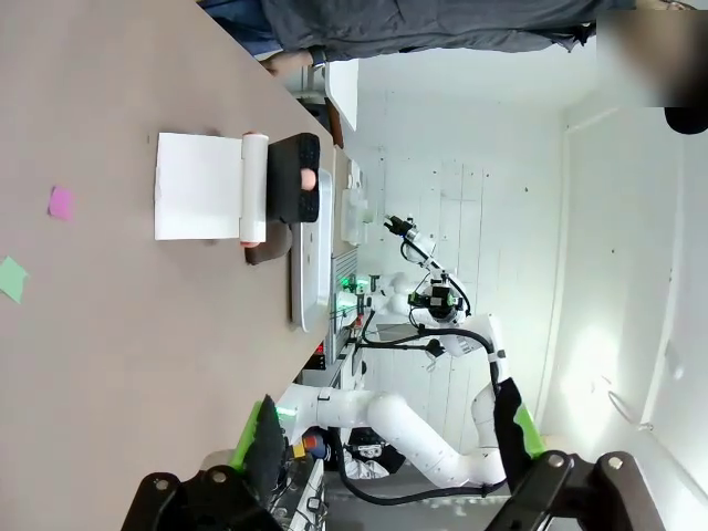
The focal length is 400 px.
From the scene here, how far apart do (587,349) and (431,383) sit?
5.181 ft

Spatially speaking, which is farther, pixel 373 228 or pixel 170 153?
pixel 373 228

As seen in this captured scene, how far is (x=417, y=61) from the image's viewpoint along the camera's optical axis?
3.105 meters

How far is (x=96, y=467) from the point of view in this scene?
0.252m

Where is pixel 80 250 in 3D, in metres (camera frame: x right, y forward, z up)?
(-0.202, 0.249, 0.016)

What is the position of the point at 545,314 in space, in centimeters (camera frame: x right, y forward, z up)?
(193.1, 371.5, -43.4)

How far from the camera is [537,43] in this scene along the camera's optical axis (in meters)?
0.582

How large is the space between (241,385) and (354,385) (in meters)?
2.201

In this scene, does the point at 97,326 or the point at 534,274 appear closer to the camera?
the point at 97,326

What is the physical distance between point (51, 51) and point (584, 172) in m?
3.775

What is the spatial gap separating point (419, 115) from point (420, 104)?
0.379 feet

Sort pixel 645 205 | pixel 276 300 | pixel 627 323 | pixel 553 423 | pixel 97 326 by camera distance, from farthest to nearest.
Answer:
pixel 553 423 → pixel 627 323 → pixel 645 205 → pixel 276 300 → pixel 97 326

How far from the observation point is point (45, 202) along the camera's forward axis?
8.30 inches

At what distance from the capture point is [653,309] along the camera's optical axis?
2.034m

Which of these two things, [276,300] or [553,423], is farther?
[553,423]

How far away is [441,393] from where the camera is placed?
3.874 meters

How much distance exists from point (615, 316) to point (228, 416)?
290.8 cm

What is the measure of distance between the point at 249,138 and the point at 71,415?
0.972 feet

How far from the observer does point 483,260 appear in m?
3.744

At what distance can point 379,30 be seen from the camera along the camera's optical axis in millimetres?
589

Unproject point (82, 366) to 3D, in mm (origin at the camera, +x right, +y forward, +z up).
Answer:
(-206, 251, -72)

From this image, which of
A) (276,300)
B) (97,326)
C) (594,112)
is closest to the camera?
(97,326)

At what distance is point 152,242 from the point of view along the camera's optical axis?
1.132 ft
